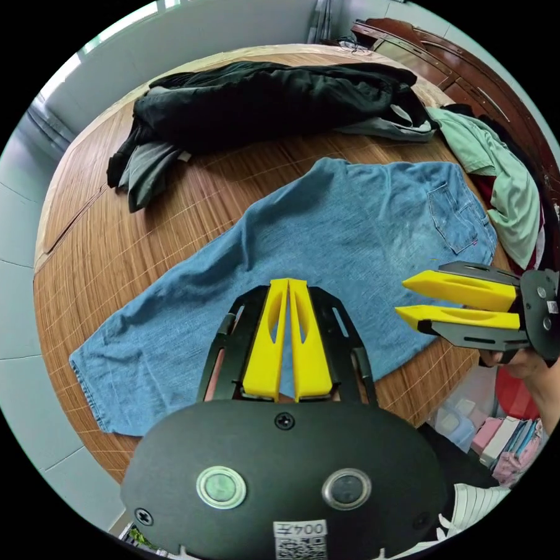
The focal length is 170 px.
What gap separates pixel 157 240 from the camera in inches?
11.63

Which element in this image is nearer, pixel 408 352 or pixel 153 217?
pixel 408 352

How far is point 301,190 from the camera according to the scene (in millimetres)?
263

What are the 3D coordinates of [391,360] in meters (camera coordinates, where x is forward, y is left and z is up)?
(0.253, -0.201, -0.144)

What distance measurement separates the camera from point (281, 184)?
31.4 centimetres

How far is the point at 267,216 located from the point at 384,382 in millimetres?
369

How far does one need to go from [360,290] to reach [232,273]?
205 millimetres

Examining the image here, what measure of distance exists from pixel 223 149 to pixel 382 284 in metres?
0.430

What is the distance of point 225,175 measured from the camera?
314 millimetres

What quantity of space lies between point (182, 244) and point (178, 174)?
17.6cm

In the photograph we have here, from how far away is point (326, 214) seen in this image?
0.905 feet

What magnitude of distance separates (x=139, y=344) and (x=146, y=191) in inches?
11.81

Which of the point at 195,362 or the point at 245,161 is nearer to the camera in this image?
the point at 195,362

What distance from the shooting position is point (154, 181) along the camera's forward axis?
268mm

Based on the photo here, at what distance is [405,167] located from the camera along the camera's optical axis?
0.303 m

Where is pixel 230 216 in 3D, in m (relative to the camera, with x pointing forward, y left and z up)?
(0.304, 0.092, 0.117)

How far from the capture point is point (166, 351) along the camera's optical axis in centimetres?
25.8

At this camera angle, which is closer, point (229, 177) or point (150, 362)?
point (150, 362)

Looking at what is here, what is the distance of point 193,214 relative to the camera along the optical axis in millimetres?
303

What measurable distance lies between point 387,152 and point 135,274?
2.206 feet

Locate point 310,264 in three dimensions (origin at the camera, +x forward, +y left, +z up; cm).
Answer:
(26.3, -4.7, 2.4)
